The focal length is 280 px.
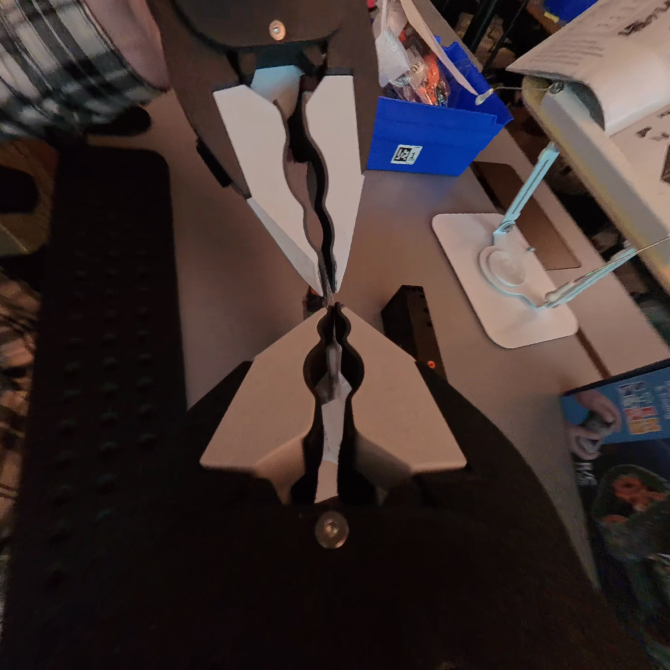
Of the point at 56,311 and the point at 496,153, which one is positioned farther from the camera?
the point at 496,153

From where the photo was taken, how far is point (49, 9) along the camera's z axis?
16.5 centimetres

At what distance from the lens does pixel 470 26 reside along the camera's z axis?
30.93 inches

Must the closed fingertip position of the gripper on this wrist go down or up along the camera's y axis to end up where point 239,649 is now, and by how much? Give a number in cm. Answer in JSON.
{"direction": "down", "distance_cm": 5.7}

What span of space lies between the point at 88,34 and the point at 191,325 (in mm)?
200

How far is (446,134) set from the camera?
1.341 ft

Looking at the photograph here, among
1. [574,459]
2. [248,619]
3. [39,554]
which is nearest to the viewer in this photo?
[248,619]

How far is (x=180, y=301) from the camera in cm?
27.8

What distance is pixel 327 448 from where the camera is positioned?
25.2 centimetres

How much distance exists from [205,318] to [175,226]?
120 millimetres

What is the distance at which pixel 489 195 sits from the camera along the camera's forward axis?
1.680 ft

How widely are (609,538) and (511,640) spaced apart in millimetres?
347

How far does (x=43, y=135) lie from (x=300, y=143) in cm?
27.5

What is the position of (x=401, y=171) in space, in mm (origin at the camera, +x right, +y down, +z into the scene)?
(109, -267, 460)

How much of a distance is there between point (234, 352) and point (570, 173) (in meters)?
3.100

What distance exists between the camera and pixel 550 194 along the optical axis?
0.561 m

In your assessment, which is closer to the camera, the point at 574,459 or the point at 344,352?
the point at 344,352

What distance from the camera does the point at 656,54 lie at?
231 mm

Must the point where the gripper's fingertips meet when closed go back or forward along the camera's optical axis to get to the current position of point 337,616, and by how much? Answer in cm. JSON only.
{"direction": "back", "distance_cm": 11.2}

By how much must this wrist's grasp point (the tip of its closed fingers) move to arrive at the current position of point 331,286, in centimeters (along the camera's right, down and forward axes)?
(-0.3, -1.4, 1.6)

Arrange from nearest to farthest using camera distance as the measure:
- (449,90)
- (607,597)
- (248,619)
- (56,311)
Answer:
1. (248,619)
2. (56,311)
3. (607,597)
4. (449,90)

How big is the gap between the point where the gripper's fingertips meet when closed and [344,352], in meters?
0.052

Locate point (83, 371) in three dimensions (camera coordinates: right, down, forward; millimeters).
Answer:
(-191, 27, 214)

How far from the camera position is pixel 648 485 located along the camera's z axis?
24.0 centimetres

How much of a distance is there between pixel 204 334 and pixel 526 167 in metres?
0.697

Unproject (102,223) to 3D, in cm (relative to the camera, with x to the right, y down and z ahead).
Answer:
(-22.1, -10.6, 26.8)
